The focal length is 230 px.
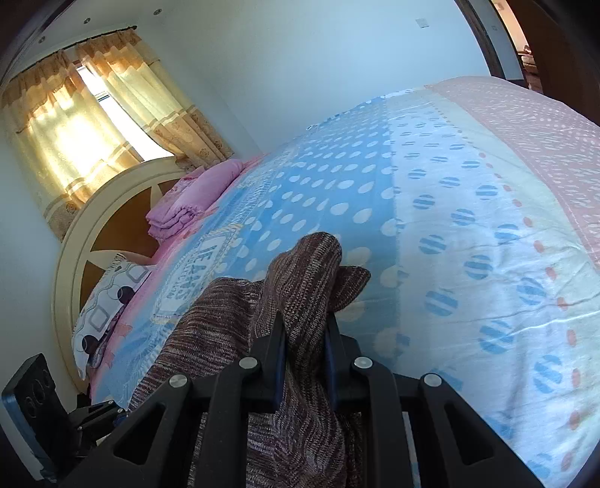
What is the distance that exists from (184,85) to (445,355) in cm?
250.3

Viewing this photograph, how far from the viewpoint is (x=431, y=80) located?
1270mm

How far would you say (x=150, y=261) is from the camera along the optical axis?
1069 millimetres

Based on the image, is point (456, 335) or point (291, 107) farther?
point (291, 107)

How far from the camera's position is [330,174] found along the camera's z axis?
0.506 m

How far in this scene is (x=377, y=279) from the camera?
230 millimetres

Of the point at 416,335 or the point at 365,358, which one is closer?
the point at 365,358

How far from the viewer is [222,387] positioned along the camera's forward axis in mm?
63

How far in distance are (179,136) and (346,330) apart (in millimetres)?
1785

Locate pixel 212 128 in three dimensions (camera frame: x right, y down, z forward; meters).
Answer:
(-0.787, -1.138, 1.674)

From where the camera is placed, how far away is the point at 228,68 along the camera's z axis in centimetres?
163.4

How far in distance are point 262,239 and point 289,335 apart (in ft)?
1.242

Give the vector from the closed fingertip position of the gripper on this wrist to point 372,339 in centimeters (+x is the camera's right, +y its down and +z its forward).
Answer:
(5.9, 3.3, 5.3)

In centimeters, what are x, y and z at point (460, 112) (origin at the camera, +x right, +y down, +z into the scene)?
(39.8, -36.8, 38.8)

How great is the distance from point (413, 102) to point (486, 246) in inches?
29.25

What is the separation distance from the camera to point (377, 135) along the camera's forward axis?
1.721ft

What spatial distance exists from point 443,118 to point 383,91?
1.597m

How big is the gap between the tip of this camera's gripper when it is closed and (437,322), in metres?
0.115

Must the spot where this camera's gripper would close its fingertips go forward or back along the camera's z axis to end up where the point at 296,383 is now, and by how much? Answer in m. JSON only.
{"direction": "back", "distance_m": 0.038}

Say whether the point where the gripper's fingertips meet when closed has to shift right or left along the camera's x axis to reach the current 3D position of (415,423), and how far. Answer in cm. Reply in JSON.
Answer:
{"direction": "right", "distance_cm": 3.7}

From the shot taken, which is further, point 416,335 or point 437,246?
point 437,246

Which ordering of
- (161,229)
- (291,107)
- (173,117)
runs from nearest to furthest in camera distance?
(161,229)
(173,117)
(291,107)

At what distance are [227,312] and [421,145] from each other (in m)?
0.444

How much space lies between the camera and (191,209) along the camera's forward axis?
1.009m

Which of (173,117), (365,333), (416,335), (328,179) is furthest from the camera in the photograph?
(173,117)

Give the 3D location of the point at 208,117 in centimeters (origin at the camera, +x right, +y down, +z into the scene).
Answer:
(-87.4, -130.5, 171.3)

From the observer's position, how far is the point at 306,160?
26.88 inches
